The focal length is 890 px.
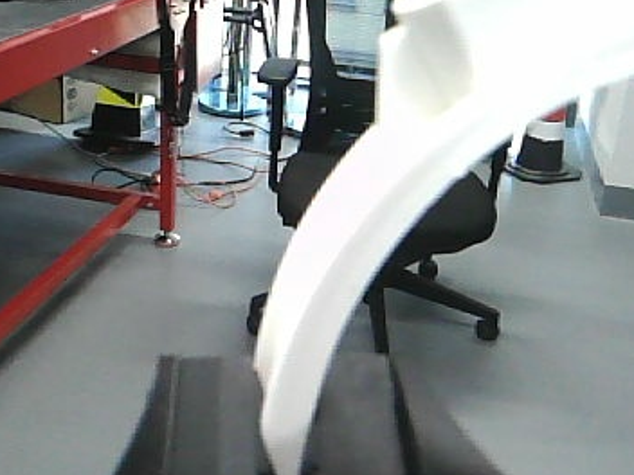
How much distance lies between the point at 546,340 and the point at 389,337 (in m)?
0.388

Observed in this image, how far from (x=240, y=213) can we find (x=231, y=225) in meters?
0.098

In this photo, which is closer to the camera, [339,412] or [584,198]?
[339,412]

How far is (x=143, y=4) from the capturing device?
2138mm

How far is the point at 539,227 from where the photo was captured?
2.885 meters

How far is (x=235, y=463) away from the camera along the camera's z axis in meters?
0.088

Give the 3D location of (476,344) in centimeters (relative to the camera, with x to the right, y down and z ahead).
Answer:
(38.5, 25.9, 221.0)

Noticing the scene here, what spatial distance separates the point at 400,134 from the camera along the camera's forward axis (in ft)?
0.300

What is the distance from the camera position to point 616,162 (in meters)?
2.921

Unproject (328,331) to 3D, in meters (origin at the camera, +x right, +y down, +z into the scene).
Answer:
(0.001, 0.010, 0.091)

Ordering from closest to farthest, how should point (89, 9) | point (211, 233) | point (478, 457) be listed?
1. point (478, 457)
2. point (89, 9)
3. point (211, 233)

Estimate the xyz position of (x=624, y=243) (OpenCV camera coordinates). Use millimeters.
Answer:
(943, 17, 2808)

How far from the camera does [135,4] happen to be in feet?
6.867

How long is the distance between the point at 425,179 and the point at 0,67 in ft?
5.274

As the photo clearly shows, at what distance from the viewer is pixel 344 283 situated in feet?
0.290

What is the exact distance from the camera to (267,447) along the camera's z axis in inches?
3.60

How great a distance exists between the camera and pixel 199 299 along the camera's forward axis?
2314mm

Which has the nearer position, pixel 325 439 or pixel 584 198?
pixel 325 439

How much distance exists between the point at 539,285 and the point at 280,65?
39.28 inches

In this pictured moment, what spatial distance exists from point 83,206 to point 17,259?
1.290 feet

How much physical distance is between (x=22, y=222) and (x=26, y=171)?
1.345ft

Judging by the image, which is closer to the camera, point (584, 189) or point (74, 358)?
point (74, 358)

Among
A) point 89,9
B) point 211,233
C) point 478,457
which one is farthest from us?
point 211,233
